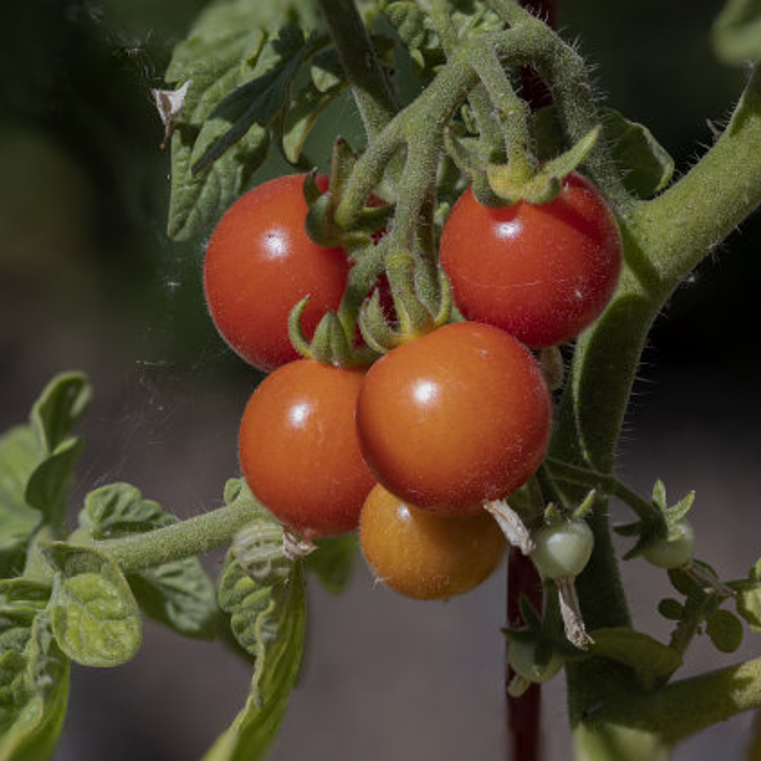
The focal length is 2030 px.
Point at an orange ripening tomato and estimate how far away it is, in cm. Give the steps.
Pixel: (428, 547)
Opposite edges: (359, 531), (498, 563)
Size in pixels = sqrt((498 - 359)**2 + (563 - 531)**2) = 143 px
Actual size ~ 2.0 cm
Distance from the camera = focal length * actual size / size in pixels = 2030 * 2.0 / 143 = 28.4 cm
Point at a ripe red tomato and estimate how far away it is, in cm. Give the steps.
Pixel: (269, 273)
Opposite edges: (260, 368), (280, 177)
Size in pixels = sqrt((280 - 260)**2 + (368 - 177)**2) = 192 px
Actual size ~ 2.7 cm
Distance from the camera = focal length * actual size / size in pixels = 2030 * 2.7 / 192 = 28.5 cm
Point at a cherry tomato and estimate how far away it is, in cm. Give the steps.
Pixel: (455, 417)
Opposite edges: (366, 460), (540, 375)
Size in pixels = sqrt((540 - 366)**2 + (460 - 375)**2) = 194 px
Actual size ~ 2.5 cm
Distance from the camera = focal length * actual size / size in pixels = 2030 * 2.5 / 194 = 26.2 cm
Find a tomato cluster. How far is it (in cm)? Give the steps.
Pixel: (421, 388)
Opposite edges: (276, 514), (590, 186)
Size in pixels = sqrt((590 - 276)**2 + (514 - 186)**2) = 454 px
Actual size ~ 6.1 cm
Distance from the camera = focal length * actual size / size in pixels = 2030 * 6.1 / 454 = 27.3 cm
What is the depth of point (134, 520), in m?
0.364
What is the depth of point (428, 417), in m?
0.260
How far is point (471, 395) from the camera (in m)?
0.260
